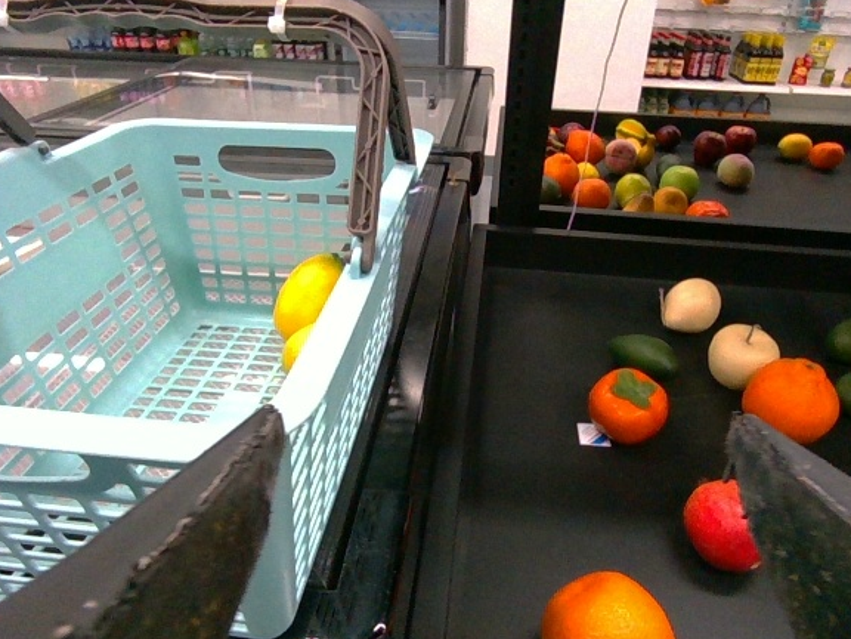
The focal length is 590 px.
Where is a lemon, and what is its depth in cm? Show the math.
Pixel: (308, 292)
Edge pixels: (281, 334), (326, 253)
Size in pixels = √((326 - 281)² + (334 - 253)²) = 93 px
Actual size ≈ 8.1 cm
Distance from the camera = focal length · actual size / size in pixels = 590 · 8.1 / 93 = 51.4 cm
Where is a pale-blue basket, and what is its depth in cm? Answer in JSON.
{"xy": [129, 240], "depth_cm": 49.5}
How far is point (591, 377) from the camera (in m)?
0.766
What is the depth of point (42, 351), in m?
0.404
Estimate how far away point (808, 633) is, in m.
0.082
